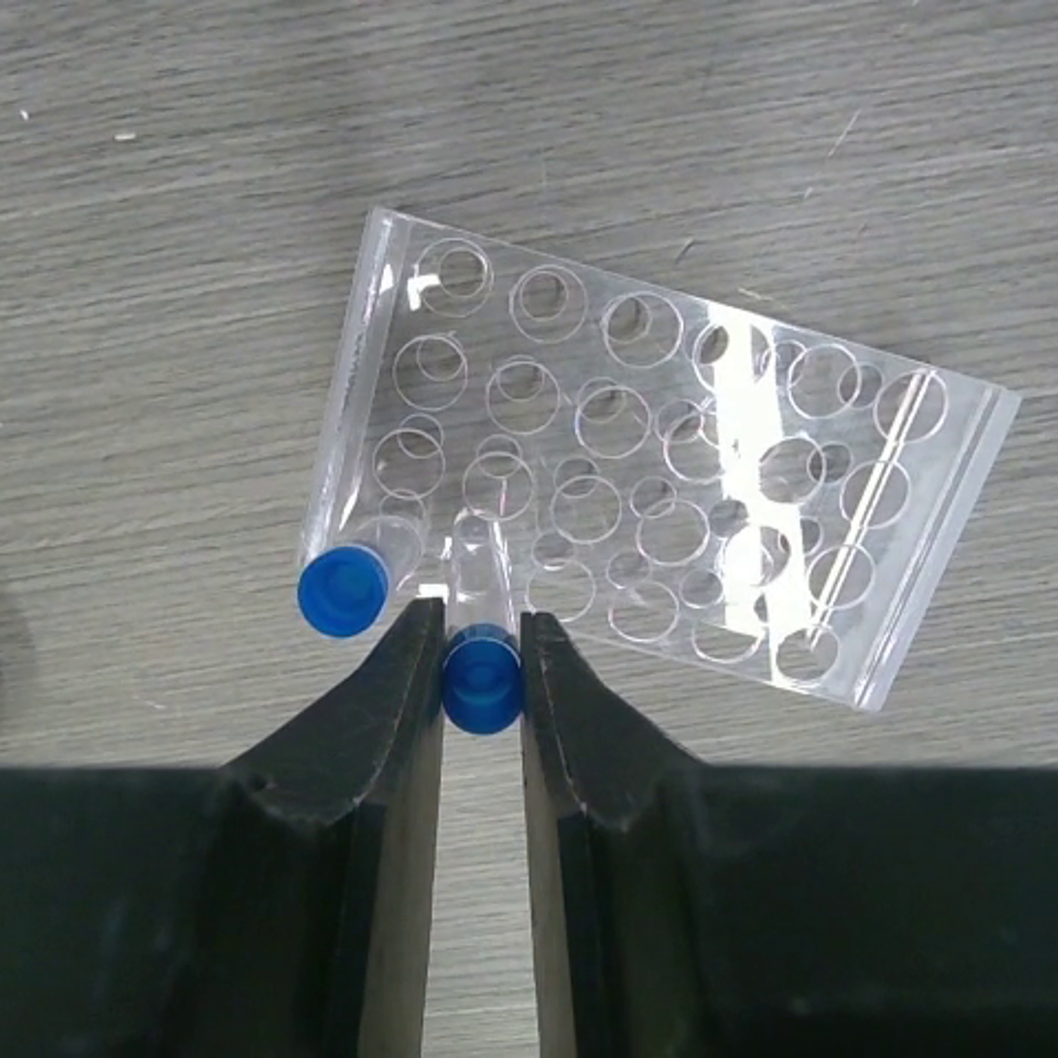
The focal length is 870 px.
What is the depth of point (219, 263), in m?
0.194
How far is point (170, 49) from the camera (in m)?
0.180
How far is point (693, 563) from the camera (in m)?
0.216
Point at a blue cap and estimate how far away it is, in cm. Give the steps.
Pixel: (344, 585)
Opposite edges: (298, 590), (386, 590)
Span in pixels = 386 - 298 = 88 px
True span ≈ 1.3 cm
Distance from the camera = focal length × true span / span in pixels = 870 × 1.3 / 88 = 12.9 cm
